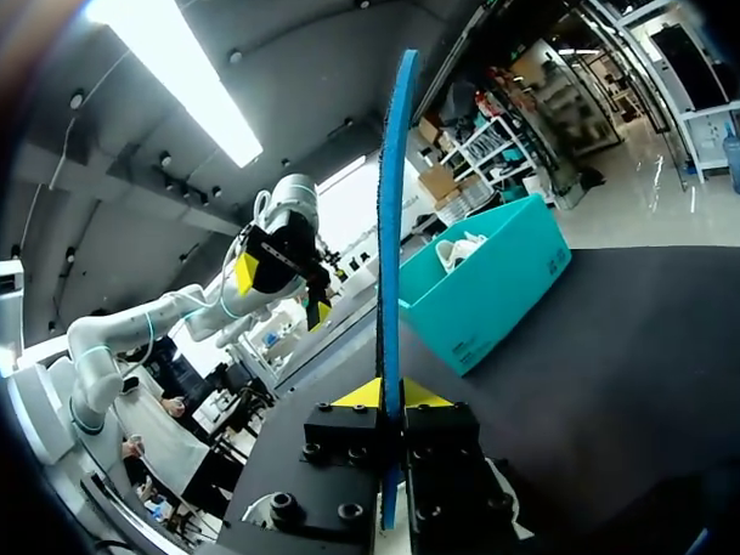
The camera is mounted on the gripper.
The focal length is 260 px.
What is the depth value of the surface at x=214, y=398? (in m)

4.30

How far off is the surface at x=345, y=227 from whoever took this picture? (in m)

4.70

Where along the depth axis is the surface at x=421, y=329, counting from the camera? (in m)

0.33

The surface at x=421, y=329 is how far from the surface at x=453, y=97? (in m)

3.27

Report the point-to-point distance between the surface at x=508, y=341 and the surface at x=345, y=227. (in m)

4.54

Find the distance between the surface at x=214, y=398 and the surface at x=361, y=199. (in m)

5.17

Quick sanity check: the surface at x=455, y=395 more than 0.15 m out from the camera? Answer yes or no.

yes

